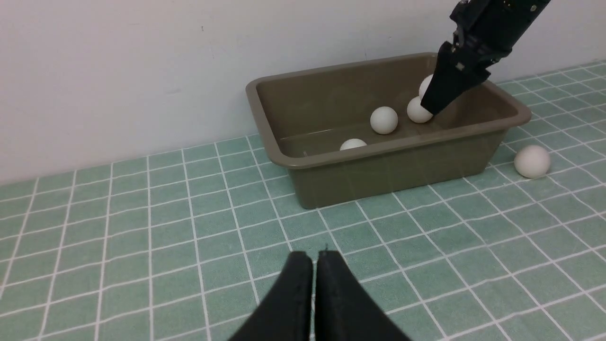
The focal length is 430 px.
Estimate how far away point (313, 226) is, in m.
0.480
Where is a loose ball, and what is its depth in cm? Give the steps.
Location: (532, 161)
Edges: (532, 145), (532, 178)
Apparent size = 178 - 145 = 33 px
Real size: about 4.1 cm
Depth = focal length * real size / apparent size = 430 * 4.1 / 33 = 53.4 cm
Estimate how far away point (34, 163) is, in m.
0.576
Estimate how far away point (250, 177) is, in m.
0.562
